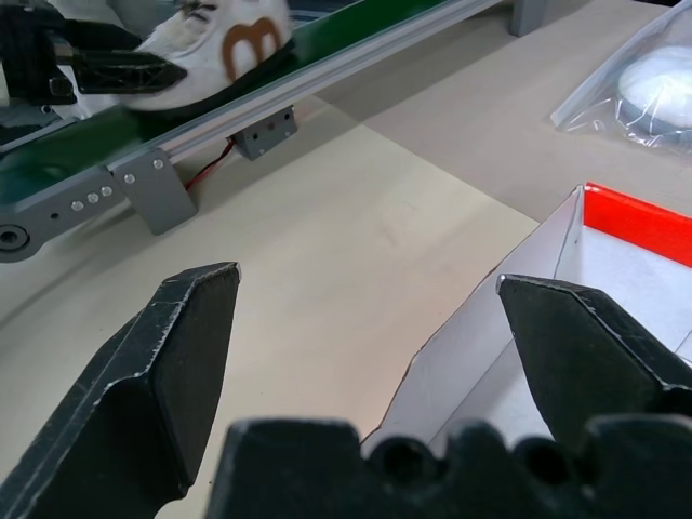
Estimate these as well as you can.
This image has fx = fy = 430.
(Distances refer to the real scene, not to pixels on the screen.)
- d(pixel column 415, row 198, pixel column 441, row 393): 18 cm
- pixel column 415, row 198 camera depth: 34 cm
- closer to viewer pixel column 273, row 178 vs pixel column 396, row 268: pixel column 396, row 268
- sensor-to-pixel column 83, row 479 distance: 5 cm
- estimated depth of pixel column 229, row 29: 33 cm
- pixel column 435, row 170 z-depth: 36 cm
